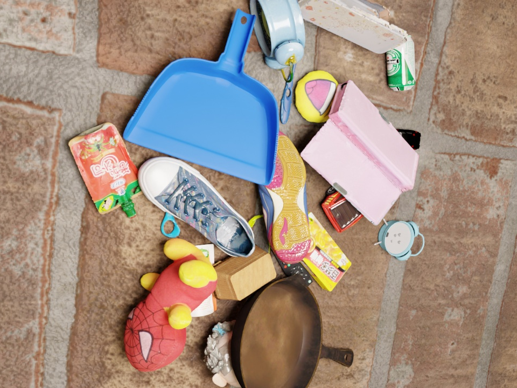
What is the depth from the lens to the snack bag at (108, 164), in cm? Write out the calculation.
Opposite edges: (89, 128), (131, 218)
Physical span across the view ≈ 15.4 cm
Span in pixels = √((131 − 89)² + (218 − 128)²) = 99 px
Focal length ≈ 490 px
Depth = focal length × physical span / span in pixels = 490 × 15.4 / 99 = 76.2 cm
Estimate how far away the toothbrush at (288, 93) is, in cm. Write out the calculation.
Opposite edges: (291, 62), (283, 124)
Physical span across the view ≈ 11.2 cm
Span in pixels = √((291 − 283)² + (124 − 62)²) = 63 px
Depth = focal length × physical span / span in pixels = 490 × 11.2 / 63 = 87.1 cm
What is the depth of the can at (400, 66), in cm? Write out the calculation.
Opposite edges: (408, 36), (410, 89)
Physical span across the view ≈ 10.3 cm
Span in pixels = √((410 − 408)² + (89 − 36)²) = 53 px
Depth = focal length × physical span / span in pixels = 490 × 10.3 / 53 = 95.2 cm
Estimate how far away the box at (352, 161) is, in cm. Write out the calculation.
Opposite edges: (330, 108), (412, 188)
Physical span across the view ≈ 21.0 cm
Span in pixels = √((412 − 330)² + (188 − 108)²) = 115 px
Depth = focal length × physical span / span in pixels = 490 × 21.0 / 115 = 89.5 cm
